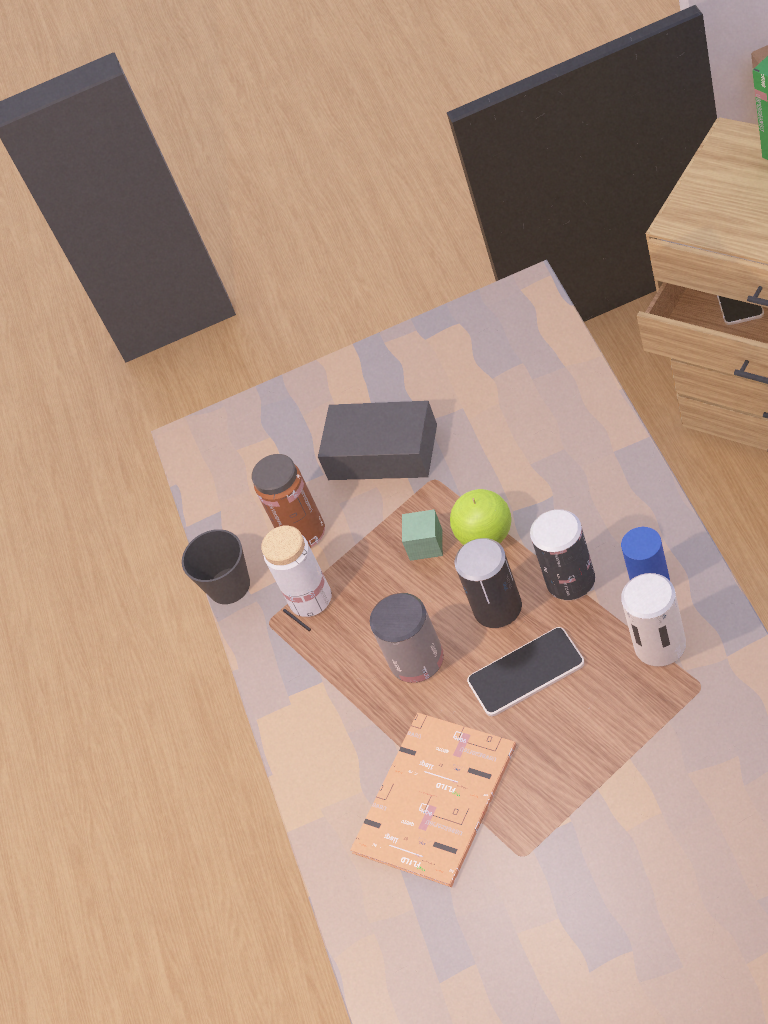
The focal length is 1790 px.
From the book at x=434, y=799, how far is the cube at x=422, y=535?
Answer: 1.2 feet
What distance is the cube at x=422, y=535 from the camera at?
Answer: 8.0 feet
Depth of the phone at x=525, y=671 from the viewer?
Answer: 7.6 feet
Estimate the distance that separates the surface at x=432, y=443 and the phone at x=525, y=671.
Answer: 1.4 feet
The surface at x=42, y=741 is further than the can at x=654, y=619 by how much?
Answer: 4.7 feet
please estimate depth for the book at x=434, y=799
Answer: 7.3 feet
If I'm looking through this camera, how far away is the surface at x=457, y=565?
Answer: 7.5 feet
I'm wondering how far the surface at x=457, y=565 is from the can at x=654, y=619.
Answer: 0.9 feet
